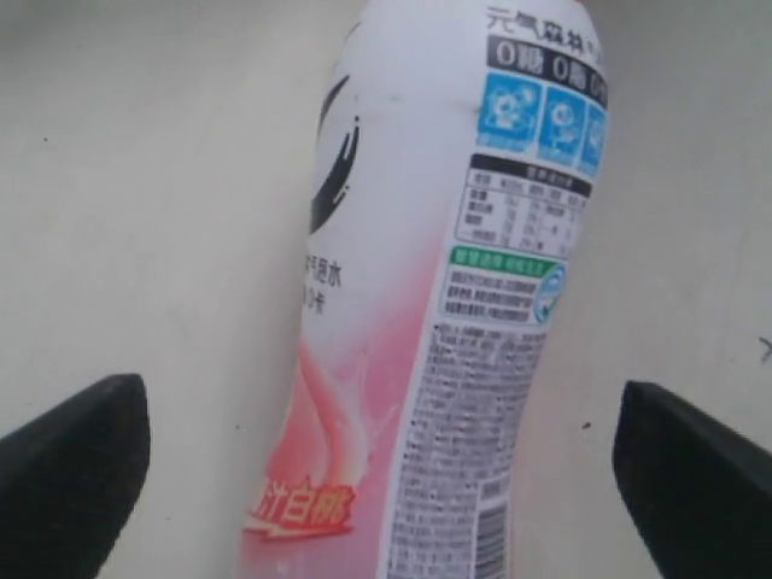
- Seen from my wrist camera, is the pink bottle above or below my line, and how far? Answer in a sentence.
- Nudge it 2.3 cm up.
- What's the forward offset of the pink bottle from the fingertips along the tool axis? Tell me briefly.
- Roughly 0.8 cm ahead of the tips.
- Tell me the sideways distance I'd have to cover to line up with the pink bottle. Tell me briefly.
- 0.4 cm to the right or so.
